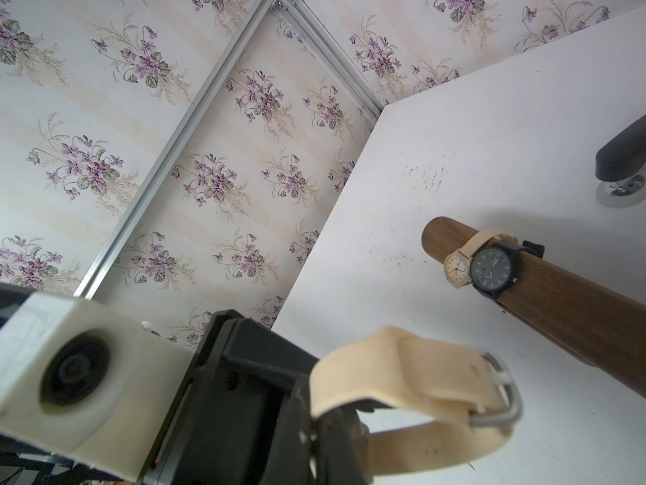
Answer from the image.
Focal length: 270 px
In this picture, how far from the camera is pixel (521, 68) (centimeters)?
about 48.4 cm

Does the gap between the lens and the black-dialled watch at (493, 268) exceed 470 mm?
no

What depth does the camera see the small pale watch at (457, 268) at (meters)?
about 0.302 m

